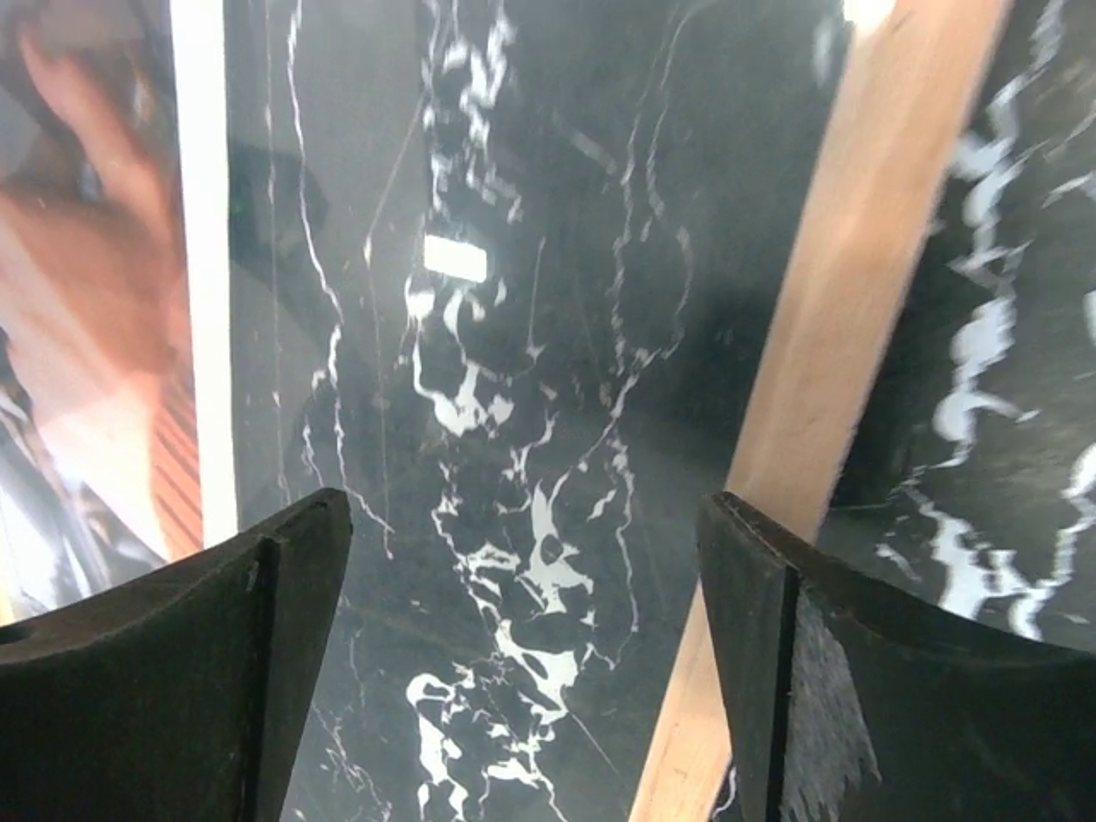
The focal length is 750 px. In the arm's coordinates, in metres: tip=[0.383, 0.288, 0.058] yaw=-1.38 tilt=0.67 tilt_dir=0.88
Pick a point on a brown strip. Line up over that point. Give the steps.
Brown strip: at (922, 59)
Going straight down, the gripper lands at: (598, 436)
Error right in the picture ≈ 0.061 m
Error up in the picture ≈ 0.083 m
Picture right, in the arm's axes = (cos(yaw), sin(yaw)) = (cos(-1.38), sin(-1.38)) = (0.190, -0.982)
Picture up, in the arm's axes = (-sin(yaw), cos(yaw)) = (0.982, 0.190)
Move = error right × picture right + error up × picture up = 0.061 × (0.190, -0.982) + 0.083 × (0.982, 0.190) = (0.093, -0.044) m
Goal = tip + move = (0.383, 0.288) + (0.093, -0.044) = (0.476, 0.244) m
Length of the move = √(0.093² + (-0.044)²) = 0.103 m
Lined up before moving (within 0.02 m)? 0.103 ≥ 0.02, so no
